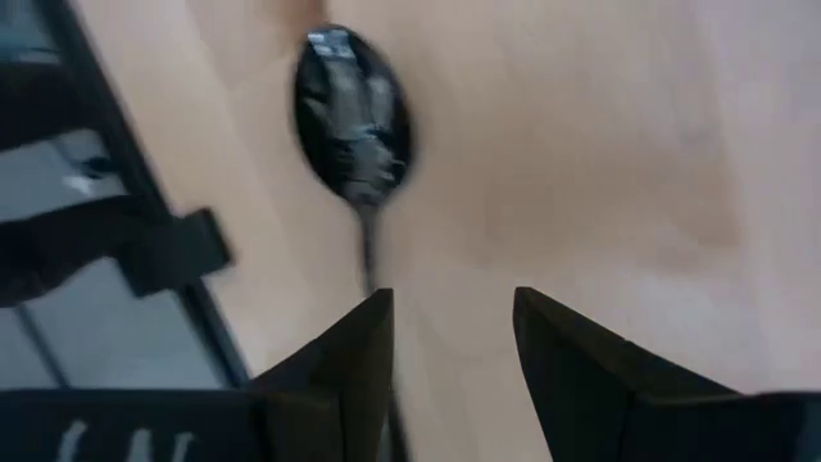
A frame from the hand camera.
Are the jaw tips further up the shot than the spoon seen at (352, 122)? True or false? False.
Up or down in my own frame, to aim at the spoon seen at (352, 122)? Up.
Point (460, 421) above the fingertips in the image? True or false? False.
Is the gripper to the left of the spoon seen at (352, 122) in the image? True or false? False.
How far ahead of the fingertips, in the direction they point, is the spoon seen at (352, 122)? 3 centimetres.
